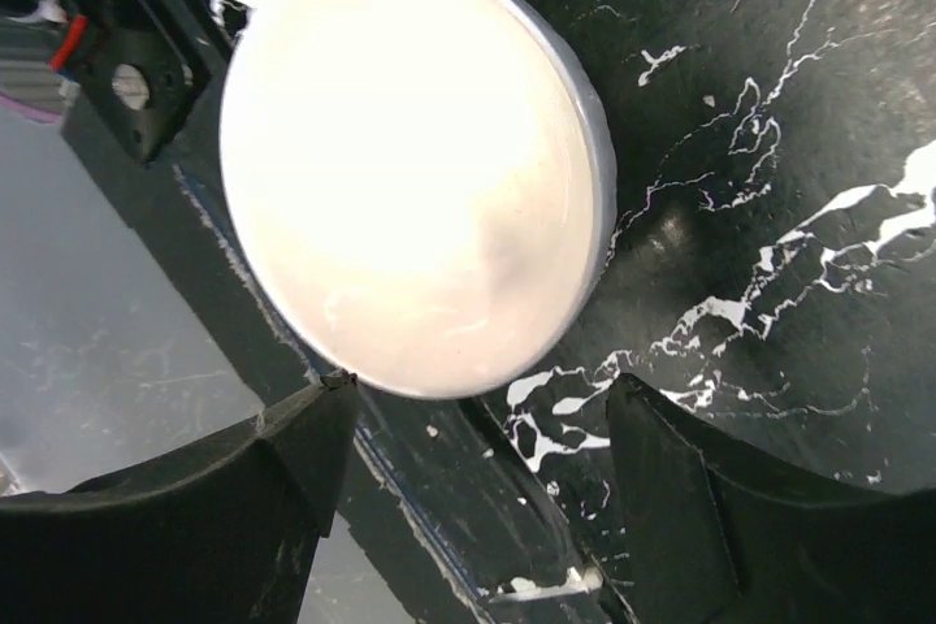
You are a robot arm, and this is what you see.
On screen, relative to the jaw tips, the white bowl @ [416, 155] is higher.
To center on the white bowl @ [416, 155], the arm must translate left.
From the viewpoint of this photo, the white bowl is 15.1 cm away.
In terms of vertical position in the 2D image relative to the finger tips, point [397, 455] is further down.
